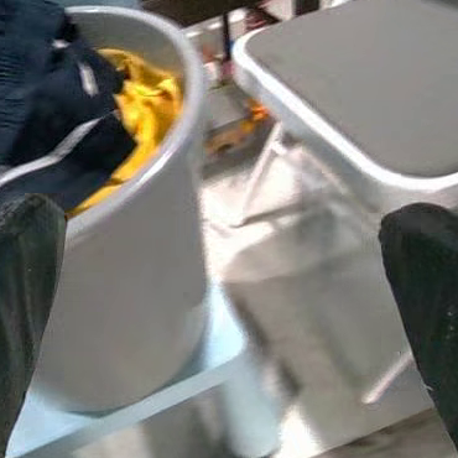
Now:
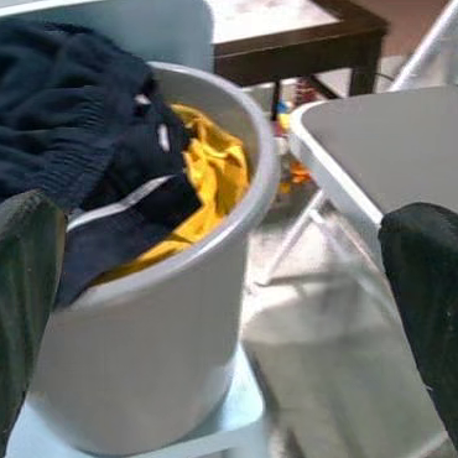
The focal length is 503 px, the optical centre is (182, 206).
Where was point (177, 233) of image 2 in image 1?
[117, 177]
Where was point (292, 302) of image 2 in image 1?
[269, 238]
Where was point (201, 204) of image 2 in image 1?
[137, 144]
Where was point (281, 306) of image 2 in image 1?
[259, 243]
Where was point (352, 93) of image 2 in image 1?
[296, 14]
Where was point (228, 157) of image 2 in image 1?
[162, 93]
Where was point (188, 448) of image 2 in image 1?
[177, 391]
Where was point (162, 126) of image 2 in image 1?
[85, 70]
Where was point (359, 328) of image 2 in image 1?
[336, 253]
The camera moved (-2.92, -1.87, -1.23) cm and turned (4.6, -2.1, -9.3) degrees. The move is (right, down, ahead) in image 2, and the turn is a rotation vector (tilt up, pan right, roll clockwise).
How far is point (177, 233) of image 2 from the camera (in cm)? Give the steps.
In image 1: (117, 177)
Lens distortion: small
Without the rotation = (117, 177) rotated by (-4.6, 2.1, 9.3) degrees = (138, 209)
Parallax in x = 138 − 177 = -39 px
Pixels from centre = 138 − 182 = -44 px
Depth = (focal length × move right − pixels from centre × move ahead) / parallax = (503 × (-2.92) − (-44) × (-1.23)) / (-39) = (-1468.76 − 54.12) / (-39) = -1522.88 / (-39) = 39.0 cm
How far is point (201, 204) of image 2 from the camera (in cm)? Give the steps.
In image 1: (137, 144)
Lens distortion: small
Without the rotation = (137, 144) rotated by (-4.6, 2.1, 9.3) degrees = (163, 180)
Parallax in x = 163 − 201 = -38 px
Pixels from centre = 163 − 182 = -19 px
Depth = (focal length × move right − pixels from centre × move ahead) / parallax = (503 × (-2.92) − (-19) × (-1.23)) / (-38) = (-1468.76 − 23.37) / (-38) = -1492.13 / (-38) = 39.3 cm
